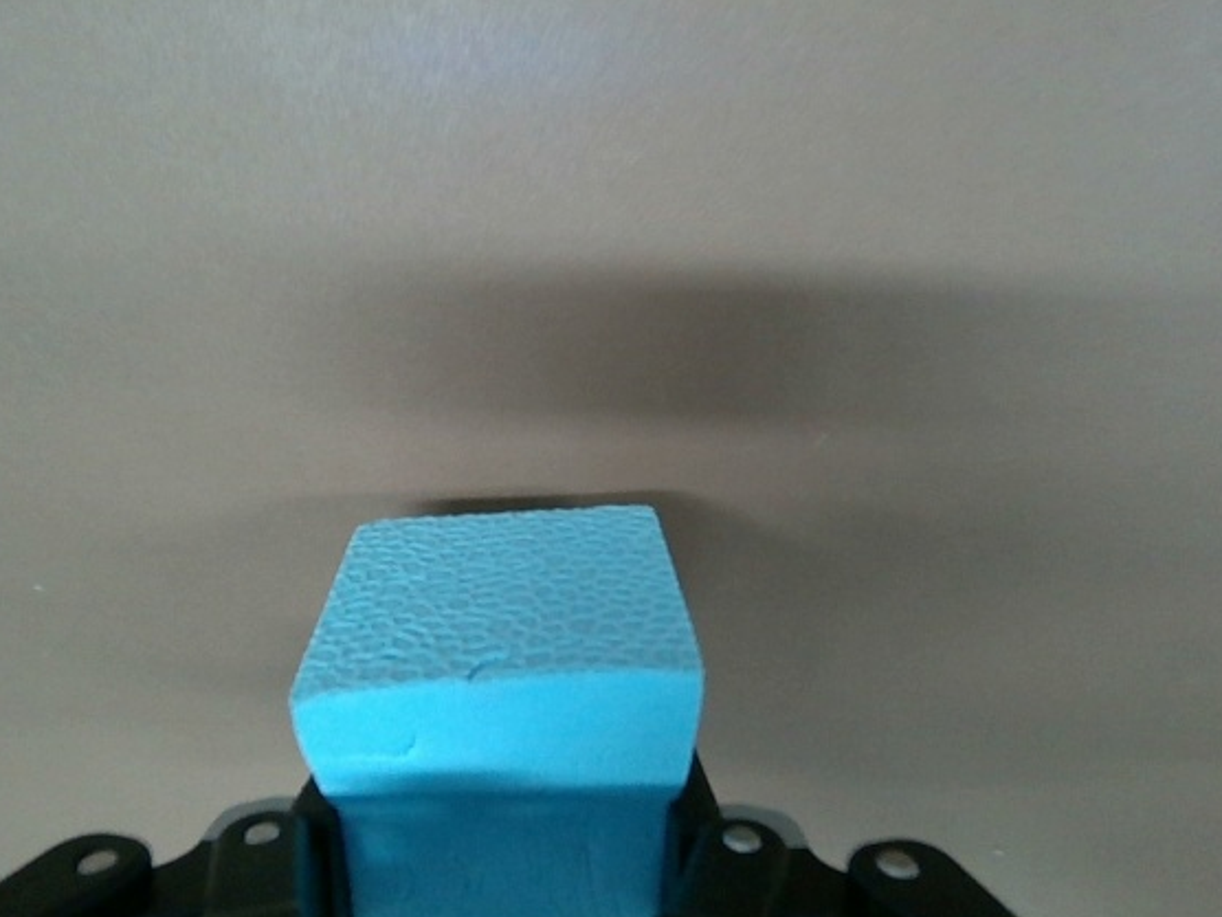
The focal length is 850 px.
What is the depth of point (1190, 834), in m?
0.231
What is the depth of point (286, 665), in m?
0.218
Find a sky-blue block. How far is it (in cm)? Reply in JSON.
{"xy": [497, 691], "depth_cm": 12.0}
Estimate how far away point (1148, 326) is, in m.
0.186
